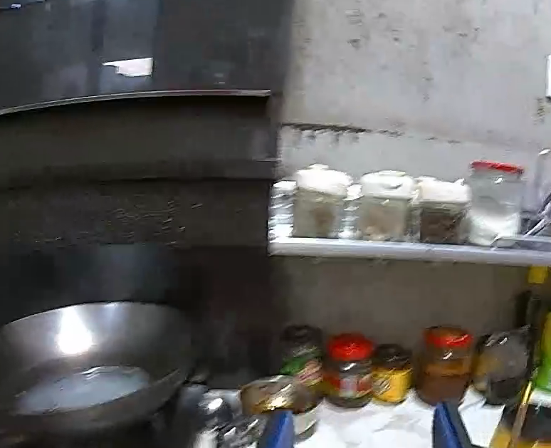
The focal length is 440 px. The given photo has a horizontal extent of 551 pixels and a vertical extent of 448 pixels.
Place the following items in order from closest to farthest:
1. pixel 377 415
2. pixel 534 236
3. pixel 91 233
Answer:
pixel 534 236
pixel 377 415
pixel 91 233

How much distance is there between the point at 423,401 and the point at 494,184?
0.392 meters

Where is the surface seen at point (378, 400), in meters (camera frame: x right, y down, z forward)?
(0.174, 0.304, 0.698)

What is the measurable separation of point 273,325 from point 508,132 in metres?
0.540

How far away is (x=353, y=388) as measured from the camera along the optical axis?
0.666 m

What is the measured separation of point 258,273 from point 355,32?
1.426ft

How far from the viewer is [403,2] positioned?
67.5cm

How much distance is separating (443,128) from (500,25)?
0.794 feet

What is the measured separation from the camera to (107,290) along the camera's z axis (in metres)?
0.718

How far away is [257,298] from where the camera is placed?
724 mm

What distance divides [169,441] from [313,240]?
0.348m

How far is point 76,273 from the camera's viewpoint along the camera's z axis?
715 millimetres

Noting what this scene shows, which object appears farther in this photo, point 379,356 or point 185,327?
point 379,356

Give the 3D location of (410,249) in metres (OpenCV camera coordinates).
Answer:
(0.184, 0.033, 0.580)

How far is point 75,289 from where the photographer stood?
717 millimetres

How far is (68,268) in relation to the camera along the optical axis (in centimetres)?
71.4

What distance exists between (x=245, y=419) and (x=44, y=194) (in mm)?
513

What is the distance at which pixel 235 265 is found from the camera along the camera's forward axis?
2.354ft

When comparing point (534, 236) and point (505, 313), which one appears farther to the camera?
point (505, 313)

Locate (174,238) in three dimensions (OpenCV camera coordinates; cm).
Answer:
(-16.7, 1.9, 71.2)

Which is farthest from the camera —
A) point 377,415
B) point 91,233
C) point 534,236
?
point 91,233

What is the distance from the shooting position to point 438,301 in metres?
0.729

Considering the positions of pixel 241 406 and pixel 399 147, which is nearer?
pixel 241 406
